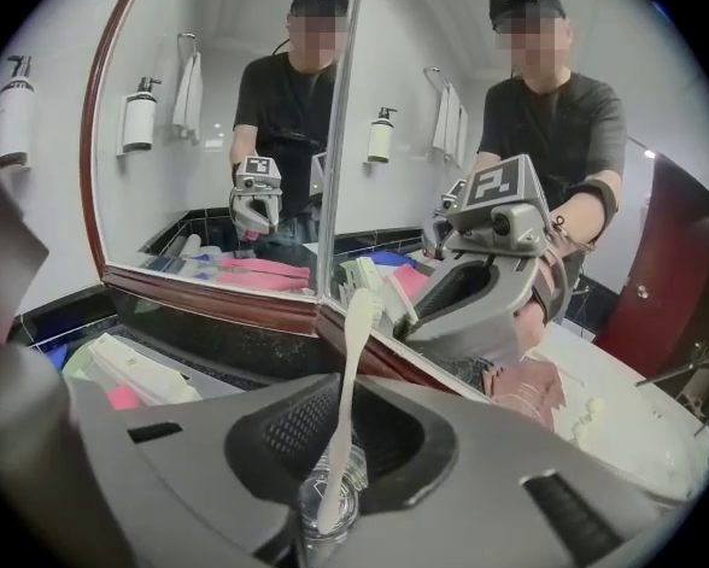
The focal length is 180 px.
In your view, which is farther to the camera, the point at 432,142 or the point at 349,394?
the point at 432,142

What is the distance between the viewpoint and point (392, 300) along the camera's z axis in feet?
0.402

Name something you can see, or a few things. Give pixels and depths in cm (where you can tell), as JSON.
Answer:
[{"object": "clear glass cup", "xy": [341, 527]}, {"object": "mirror", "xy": [228, 151]}, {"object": "toothbrush", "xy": [350, 368], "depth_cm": 10.4}]

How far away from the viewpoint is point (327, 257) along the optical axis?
13.5cm

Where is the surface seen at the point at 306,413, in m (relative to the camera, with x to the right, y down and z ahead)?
(-0.021, 0.058, 0.070)

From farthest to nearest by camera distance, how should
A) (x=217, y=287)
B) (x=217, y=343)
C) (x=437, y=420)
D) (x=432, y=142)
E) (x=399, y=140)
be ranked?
(x=432, y=142) > (x=399, y=140) > (x=217, y=343) > (x=217, y=287) > (x=437, y=420)

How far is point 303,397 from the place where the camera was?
0.239ft

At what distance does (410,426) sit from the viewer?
58 millimetres

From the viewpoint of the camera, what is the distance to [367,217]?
0.610 meters

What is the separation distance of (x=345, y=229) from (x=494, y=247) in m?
0.477

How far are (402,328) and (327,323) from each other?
60mm

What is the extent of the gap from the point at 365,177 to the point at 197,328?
0.560 meters

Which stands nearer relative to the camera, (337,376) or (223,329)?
(337,376)

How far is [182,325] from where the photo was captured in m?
0.168

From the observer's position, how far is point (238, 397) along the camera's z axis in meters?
0.062

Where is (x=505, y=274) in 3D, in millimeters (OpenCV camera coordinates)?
(104, -6, 104)

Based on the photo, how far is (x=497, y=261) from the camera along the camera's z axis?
120mm

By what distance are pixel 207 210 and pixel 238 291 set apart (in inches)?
54.47
